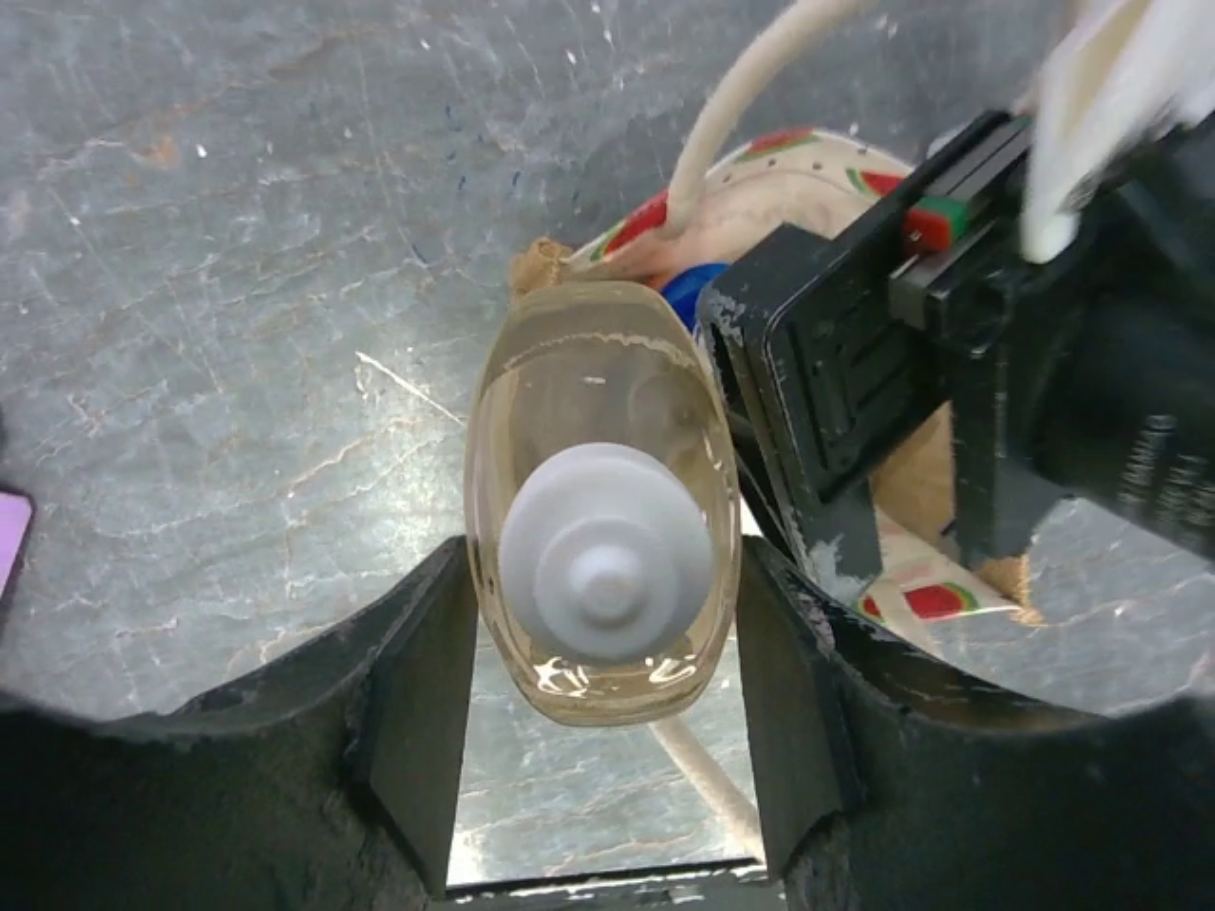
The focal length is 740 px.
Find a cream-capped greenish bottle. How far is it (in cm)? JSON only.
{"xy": [600, 475], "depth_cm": 10.9}
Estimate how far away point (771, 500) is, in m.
0.15
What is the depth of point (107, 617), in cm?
40.7
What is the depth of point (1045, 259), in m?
0.11
